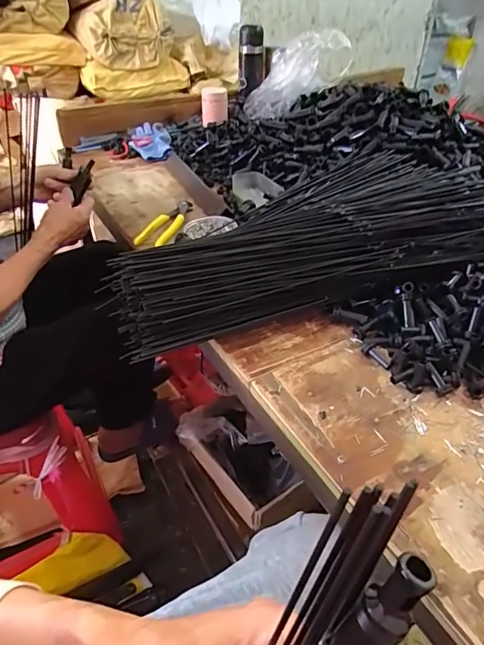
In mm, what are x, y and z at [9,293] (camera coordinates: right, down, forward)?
(-340, -42, 667)

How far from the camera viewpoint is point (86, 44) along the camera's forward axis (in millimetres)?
1958

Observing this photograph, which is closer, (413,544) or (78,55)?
(413,544)

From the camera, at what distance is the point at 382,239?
0.59 m

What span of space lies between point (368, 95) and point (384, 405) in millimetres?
709

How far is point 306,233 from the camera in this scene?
1.960 feet

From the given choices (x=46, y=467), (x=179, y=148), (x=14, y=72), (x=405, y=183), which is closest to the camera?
(x=405, y=183)

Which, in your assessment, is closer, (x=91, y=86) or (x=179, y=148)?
(x=179, y=148)

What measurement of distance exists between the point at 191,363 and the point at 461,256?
819mm

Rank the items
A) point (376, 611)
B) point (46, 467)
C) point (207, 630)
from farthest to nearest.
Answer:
point (46, 467) → point (207, 630) → point (376, 611)

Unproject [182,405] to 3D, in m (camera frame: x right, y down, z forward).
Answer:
(-0.153, 0.215, 1.182)

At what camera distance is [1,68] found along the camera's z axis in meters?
1.93

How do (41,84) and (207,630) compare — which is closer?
(207,630)

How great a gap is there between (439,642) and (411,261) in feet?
1.33

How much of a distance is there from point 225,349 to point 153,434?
0.61 metres

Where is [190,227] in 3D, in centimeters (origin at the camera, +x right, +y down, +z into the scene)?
(-9.2, -16.8, 80.5)

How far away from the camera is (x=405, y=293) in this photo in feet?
1.86

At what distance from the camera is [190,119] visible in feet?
3.94

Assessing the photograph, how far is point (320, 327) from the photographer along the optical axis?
589 millimetres

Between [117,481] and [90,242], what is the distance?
613 mm

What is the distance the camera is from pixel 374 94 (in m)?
0.92

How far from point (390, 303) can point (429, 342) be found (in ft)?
0.24

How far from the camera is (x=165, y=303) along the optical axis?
0.54 m
